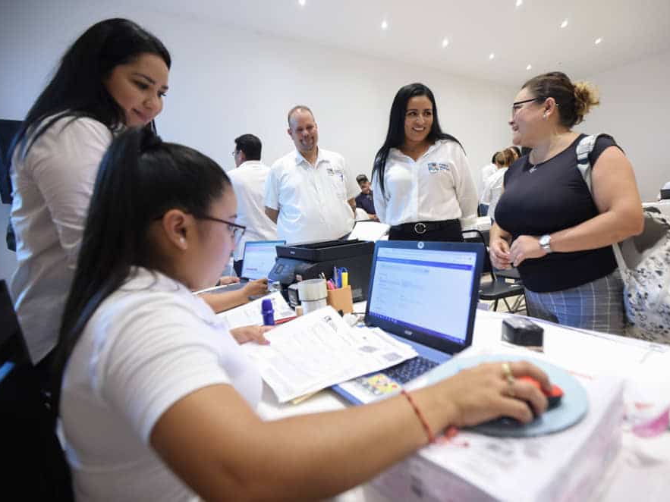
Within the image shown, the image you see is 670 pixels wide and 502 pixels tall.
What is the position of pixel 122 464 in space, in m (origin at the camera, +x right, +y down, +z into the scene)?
(-0.32, 0.32, 0.50)

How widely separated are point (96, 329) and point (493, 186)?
515 cm

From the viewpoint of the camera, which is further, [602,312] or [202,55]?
[202,55]

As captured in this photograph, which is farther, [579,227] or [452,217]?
[452,217]

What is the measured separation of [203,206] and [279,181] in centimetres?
201

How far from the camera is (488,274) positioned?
406cm

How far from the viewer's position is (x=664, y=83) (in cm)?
685

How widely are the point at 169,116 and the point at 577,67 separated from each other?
8061 millimetres

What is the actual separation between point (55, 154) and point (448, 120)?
679 centimetres

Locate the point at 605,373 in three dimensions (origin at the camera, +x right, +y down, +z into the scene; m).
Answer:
(0.58, 0.26, 0.72)

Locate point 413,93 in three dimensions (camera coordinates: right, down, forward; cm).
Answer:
(44, -87, 185)

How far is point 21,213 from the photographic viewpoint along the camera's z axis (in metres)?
0.89

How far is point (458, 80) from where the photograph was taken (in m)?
6.54

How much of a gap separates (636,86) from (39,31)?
10192 mm

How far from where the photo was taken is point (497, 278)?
2760mm

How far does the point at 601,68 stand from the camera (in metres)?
7.29

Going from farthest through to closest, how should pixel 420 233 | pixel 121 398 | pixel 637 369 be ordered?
pixel 420 233 → pixel 637 369 → pixel 121 398

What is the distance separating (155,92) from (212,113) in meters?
3.19

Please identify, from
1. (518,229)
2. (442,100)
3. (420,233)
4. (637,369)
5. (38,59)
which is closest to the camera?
(637,369)

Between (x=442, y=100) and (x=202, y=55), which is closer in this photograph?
(x=202, y=55)

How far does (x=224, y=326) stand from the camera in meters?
0.66

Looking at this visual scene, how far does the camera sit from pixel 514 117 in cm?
143

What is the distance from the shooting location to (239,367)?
0.57 m
